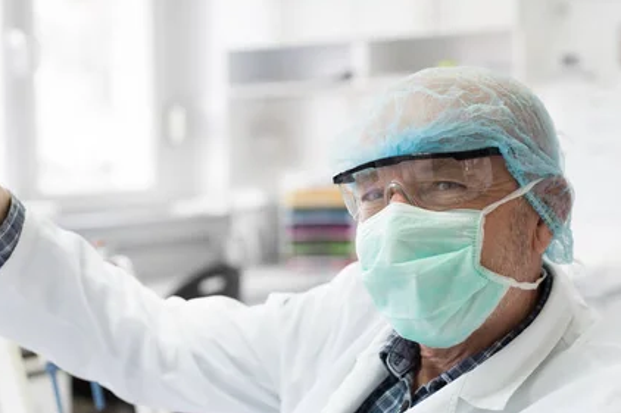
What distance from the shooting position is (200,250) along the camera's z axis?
13.5 feet

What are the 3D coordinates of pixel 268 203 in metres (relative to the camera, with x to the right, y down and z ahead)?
(-0.19, -0.01, 4.28)

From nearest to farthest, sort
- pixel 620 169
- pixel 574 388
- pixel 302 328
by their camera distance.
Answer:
1. pixel 574 388
2. pixel 302 328
3. pixel 620 169

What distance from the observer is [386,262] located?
1.17 metres

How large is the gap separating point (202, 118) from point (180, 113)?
6.3 inches

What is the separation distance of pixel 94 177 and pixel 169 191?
0.36m

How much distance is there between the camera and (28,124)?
363cm

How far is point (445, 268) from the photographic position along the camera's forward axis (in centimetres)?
116

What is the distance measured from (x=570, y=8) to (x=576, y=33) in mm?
99

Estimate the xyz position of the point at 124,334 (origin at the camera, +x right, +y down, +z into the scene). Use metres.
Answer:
(-0.28, 0.19, 1.44)

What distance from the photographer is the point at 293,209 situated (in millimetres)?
3871

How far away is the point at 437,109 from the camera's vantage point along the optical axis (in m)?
1.16

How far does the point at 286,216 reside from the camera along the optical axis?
12.9 ft

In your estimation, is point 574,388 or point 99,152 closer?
point 574,388

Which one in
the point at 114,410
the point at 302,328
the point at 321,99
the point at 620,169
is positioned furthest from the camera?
the point at 321,99

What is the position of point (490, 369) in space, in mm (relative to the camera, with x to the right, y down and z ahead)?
(210, 190, 1137)

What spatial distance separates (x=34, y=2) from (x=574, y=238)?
2822mm

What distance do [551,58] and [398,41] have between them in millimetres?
602

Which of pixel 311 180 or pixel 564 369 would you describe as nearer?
pixel 564 369

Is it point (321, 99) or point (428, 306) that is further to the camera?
point (321, 99)

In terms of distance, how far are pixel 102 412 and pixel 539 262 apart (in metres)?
0.99

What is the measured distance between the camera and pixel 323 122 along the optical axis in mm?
4269

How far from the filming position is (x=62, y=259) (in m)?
1.38
